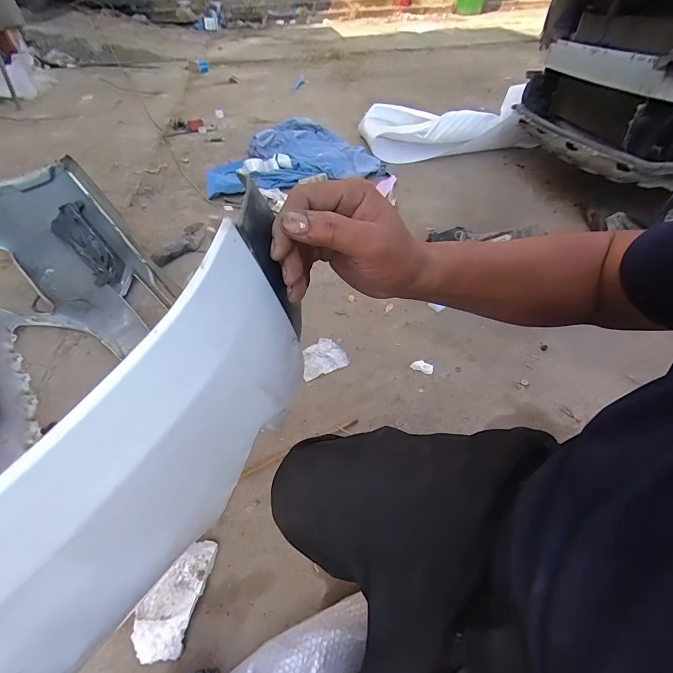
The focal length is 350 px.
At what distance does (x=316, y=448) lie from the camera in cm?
49.3

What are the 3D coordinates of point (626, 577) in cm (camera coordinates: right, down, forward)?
(18.0, 15.0, 21.6)

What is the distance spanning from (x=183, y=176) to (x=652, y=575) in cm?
256.2

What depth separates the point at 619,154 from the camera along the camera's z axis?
1277 millimetres

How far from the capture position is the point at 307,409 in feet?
3.228

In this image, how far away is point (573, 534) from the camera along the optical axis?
0.264 metres

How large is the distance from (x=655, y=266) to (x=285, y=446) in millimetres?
802

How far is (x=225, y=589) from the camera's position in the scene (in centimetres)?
71.0

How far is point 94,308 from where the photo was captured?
1.294 metres

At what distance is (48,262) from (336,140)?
64.81 inches

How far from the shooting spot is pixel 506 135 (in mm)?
2023

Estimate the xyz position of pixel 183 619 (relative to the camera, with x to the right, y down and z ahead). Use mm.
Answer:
(-288, 532, 652)

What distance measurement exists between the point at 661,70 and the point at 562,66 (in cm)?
49.4

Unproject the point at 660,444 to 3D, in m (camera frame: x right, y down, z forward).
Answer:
(0.194, 0.065, 0.207)

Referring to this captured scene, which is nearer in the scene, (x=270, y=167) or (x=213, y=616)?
(x=213, y=616)

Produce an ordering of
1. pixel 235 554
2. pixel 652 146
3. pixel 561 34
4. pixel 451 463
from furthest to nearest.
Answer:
pixel 561 34
pixel 652 146
pixel 235 554
pixel 451 463

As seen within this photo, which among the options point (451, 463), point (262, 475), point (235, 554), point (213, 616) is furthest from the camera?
point (262, 475)

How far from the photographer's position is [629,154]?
1253mm

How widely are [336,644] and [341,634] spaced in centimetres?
1.5

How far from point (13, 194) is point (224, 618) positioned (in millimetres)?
1768

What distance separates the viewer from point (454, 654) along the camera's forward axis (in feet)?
1.356

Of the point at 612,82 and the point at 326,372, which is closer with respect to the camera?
the point at 326,372

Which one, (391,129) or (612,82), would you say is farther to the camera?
(391,129)
